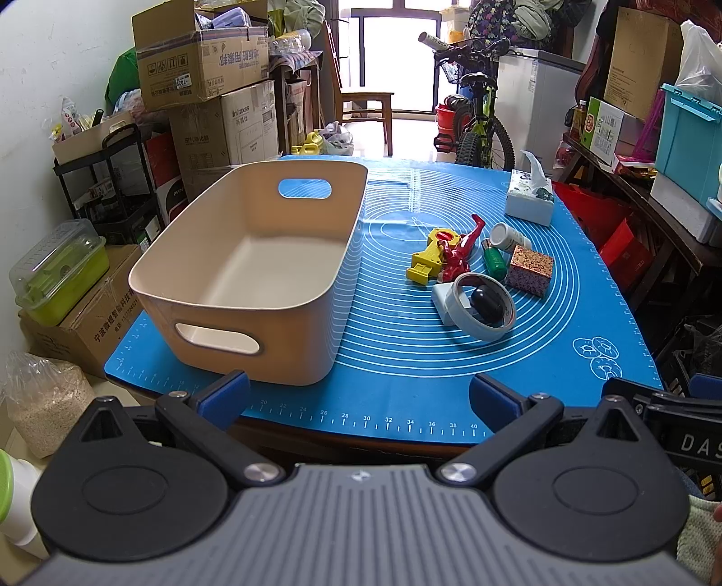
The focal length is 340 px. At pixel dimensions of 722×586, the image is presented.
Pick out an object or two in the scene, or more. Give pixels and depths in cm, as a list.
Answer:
- beige bin (253, 253): 46.8 cm

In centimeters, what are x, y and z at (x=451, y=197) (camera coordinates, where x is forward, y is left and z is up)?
(61.2, -16.8, 18.9)

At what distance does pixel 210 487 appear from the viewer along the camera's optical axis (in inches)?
2.00

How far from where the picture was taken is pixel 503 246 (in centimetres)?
43.4

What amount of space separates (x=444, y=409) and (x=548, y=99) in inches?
61.37

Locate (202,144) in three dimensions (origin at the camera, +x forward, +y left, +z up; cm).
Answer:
(95.8, 54.1, 50.8)

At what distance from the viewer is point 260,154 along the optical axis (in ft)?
3.821

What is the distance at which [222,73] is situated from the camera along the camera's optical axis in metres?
0.808

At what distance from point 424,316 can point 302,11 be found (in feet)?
6.339

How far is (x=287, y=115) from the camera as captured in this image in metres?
1.399

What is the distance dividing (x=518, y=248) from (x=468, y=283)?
0.109m

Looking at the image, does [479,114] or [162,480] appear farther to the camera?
[479,114]

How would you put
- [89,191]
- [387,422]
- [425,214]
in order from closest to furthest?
[387,422] < [425,214] < [89,191]

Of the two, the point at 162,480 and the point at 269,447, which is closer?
the point at 162,480

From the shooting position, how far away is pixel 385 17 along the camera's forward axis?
2.301 m

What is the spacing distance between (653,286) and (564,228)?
443mm

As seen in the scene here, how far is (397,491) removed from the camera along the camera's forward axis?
53mm

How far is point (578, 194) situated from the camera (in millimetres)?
1023
